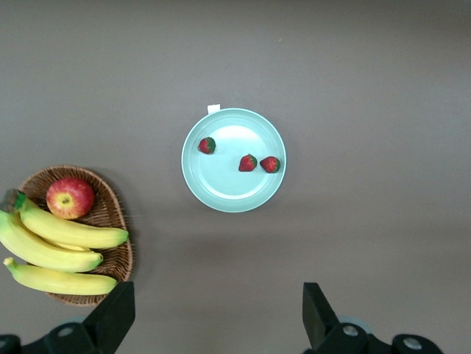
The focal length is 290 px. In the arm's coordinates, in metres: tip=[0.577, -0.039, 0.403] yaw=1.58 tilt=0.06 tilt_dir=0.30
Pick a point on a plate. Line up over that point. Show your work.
Plate: at (229, 188)
Spot straight below the gripper: (229, 183)
Error right in the picture ≈ -0.001 m
Error up in the picture ≈ -0.010 m
Picture right, in the arm's axes = (cos(yaw), sin(yaw)) = (cos(1.58), sin(1.58)) = (-0.009, 1.000)
Picture up, in the arm's axes = (-sin(yaw), cos(yaw)) = (-1.000, -0.009)
Move = error right · picture right + error up · picture up = -0.001 · (-0.009, 1.000) + (-0.010) · (-1.000, -0.009) = (0.010, -0.001) m
New position = tip + move = (0.577, -0.039) + (0.010, -0.001) = (0.587, -0.040) m
Length of the move = √(0.010² + (-0.001)²) = 0.010 m
Lined up before the move (within 0.02 m)? 0.010 < 0.02, so yes
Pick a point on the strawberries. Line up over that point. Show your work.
Strawberries: at (207, 145)
Spot straight below the gripper: (229, 183)
Error right in the picture ≈ -0.039 m
Error up in the picture ≈ 0.074 m
Picture right, in the arm's axes = (cos(yaw), sin(yaw)) = (cos(1.58), sin(1.58)) = (-0.009, 1.000)
Picture up, in the arm's axes = (-sin(yaw), cos(yaw)) = (-1.000, -0.009)
Move = error right · picture right + error up · picture up = -0.039 · (-0.009, 1.000) + 0.074 · (-1.000, -0.009) = (-0.074, -0.040) m
New position = tip + move = (0.577, -0.039) + (-0.074, -0.040) = (0.503, -0.079) m
Length of the move = √((-0.074)² + (-0.040)²) = 0.084 m
Lined up before the move (within 0.02 m)? 0.084 ≥ 0.02, so no
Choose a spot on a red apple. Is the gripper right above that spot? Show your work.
Red apple: at (70, 198)
Spot straight below the gripper: (229, 183)
Error right in the picture ≈ -0.282 m
Error up in the picture ≈ -0.013 m
Picture right, in the arm's axes = (cos(yaw), sin(yaw)) = (cos(1.58), sin(1.58)) = (-0.009, 1.000)
Picture up, in the arm's axes = (-sin(yaw), cos(yaw)) = (-1.000, -0.009)
Move = error right · picture right + error up · picture up = -0.282 · (-0.009, 1.000) + (-0.013) · (-1.000, -0.009) = (0.016, -0.282) m
New position = tip + move = (0.577, -0.039) + (0.016, -0.282) = (0.593, -0.321) m
Length of the move = √(0.016² + (-0.282)²) = 0.282 m
Lined up (within 0.02 m)? 0.282 ≥ 0.02, so no
